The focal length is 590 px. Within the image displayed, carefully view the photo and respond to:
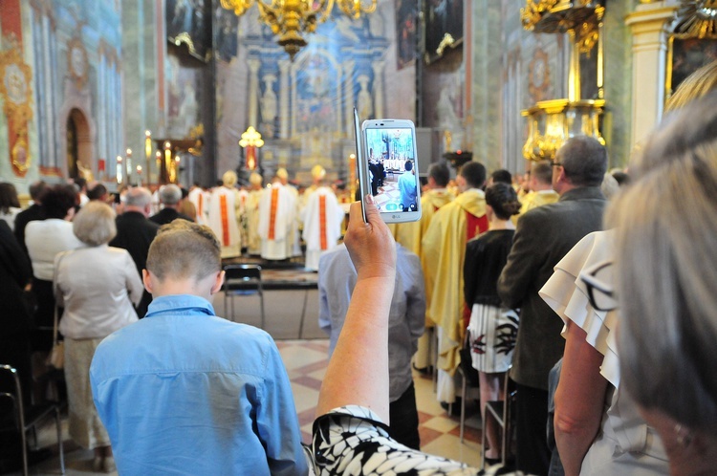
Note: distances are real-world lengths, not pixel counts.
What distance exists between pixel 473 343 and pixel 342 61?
22.6 metres

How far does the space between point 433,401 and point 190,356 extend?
12.3 ft

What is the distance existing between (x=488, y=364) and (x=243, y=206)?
10719mm

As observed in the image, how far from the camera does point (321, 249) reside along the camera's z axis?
40.9ft

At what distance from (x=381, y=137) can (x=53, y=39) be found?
1238 centimetres

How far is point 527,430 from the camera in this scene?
9.83 ft

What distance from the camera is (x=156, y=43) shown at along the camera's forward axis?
18.1 metres

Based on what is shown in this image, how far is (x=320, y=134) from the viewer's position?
80.8ft

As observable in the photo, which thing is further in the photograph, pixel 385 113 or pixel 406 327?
pixel 385 113

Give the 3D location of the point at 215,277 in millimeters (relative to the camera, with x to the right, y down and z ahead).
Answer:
(-494, 137, 2029)

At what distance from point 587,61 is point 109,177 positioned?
1147 cm

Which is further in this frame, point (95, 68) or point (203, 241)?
point (95, 68)

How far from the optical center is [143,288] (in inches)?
171

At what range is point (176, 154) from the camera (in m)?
16.2

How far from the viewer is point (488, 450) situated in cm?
394

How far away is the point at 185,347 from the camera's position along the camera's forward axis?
168cm

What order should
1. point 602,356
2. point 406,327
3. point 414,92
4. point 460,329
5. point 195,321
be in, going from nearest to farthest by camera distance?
1. point 602,356
2. point 195,321
3. point 406,327
4. point 460,329
5. point 414,92

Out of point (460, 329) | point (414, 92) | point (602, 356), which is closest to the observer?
point (602, 356)

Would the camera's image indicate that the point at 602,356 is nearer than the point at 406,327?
Yes

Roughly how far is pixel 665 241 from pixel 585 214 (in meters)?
2.28

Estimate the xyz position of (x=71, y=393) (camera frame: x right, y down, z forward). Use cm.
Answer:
(-185, 100, 377)

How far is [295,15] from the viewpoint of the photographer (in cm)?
1044

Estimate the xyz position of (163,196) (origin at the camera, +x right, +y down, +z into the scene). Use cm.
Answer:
(-187, -40, 563)
